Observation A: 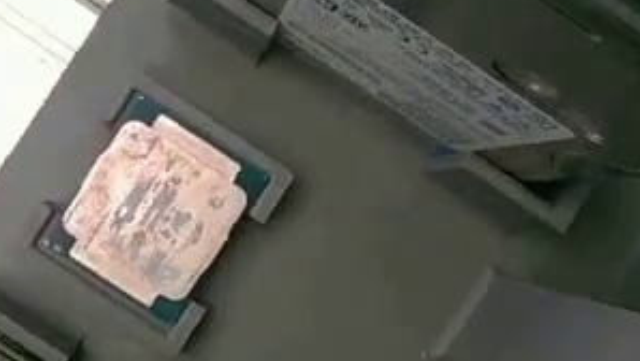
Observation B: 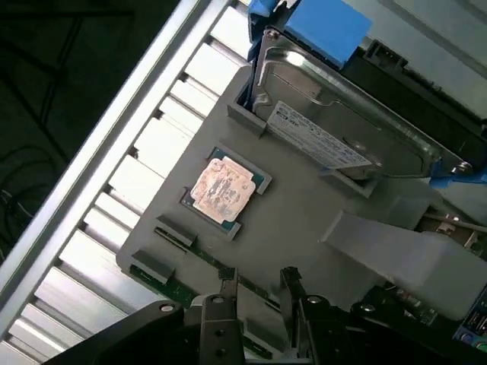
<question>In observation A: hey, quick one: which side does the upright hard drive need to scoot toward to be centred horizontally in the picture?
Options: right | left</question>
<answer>left</answer>
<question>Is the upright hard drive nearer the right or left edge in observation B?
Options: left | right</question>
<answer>right</answer>
